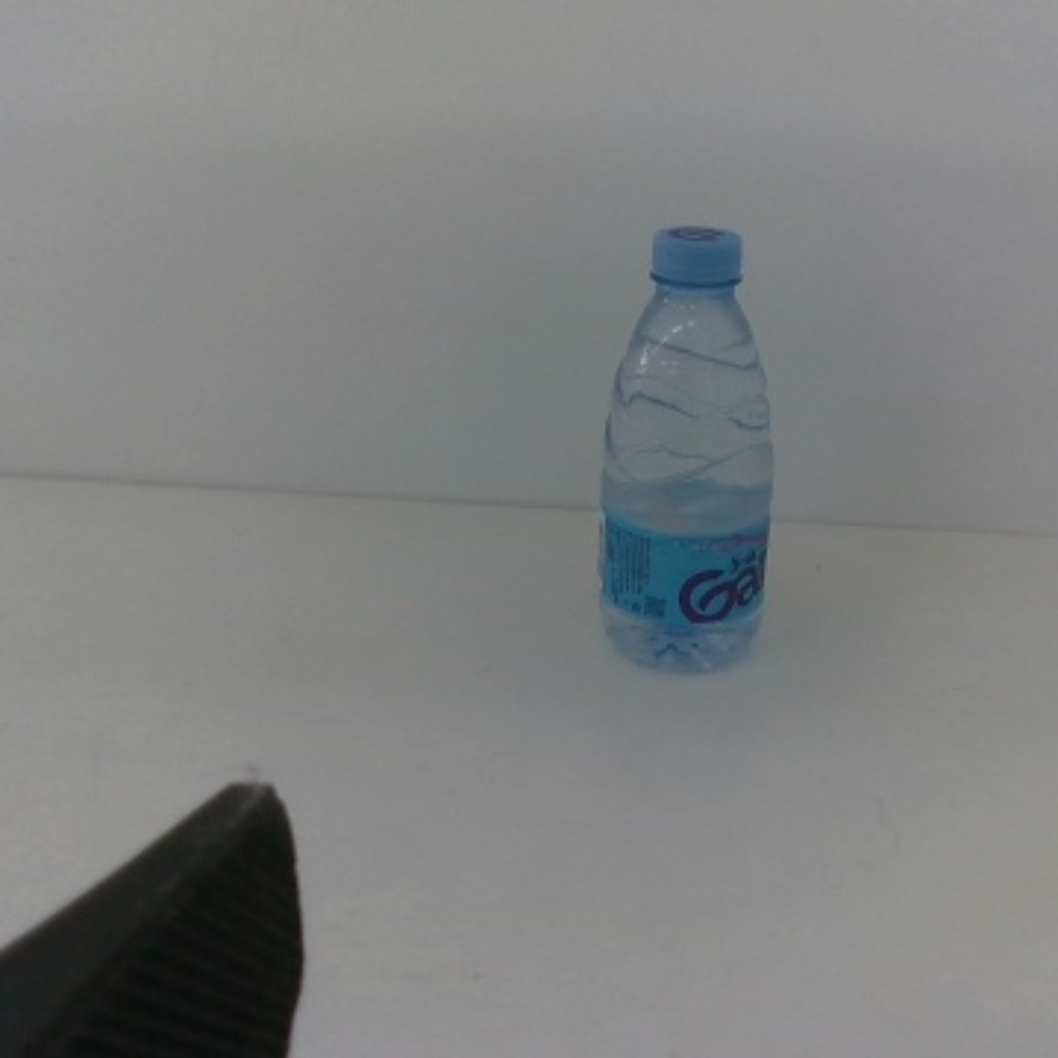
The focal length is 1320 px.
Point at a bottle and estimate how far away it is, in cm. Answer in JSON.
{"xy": [695, 456], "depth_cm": 48.2}
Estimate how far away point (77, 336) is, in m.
0.632
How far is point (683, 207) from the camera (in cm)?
58.9
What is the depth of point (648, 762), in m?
0.461
